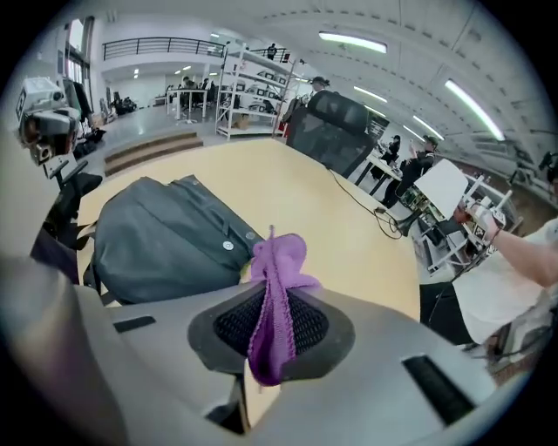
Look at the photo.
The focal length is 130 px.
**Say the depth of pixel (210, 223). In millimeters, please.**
Somewhere near 240 mm.

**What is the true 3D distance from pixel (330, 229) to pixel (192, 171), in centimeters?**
Around 47.3 cm, point to point.

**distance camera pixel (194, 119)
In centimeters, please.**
Close to 267.0 cm.

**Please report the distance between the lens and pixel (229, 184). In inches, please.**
Its depth is about 15.0 in.

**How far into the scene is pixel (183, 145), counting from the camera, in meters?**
The depth is 1.923 m.

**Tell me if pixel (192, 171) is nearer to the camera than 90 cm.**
Yes

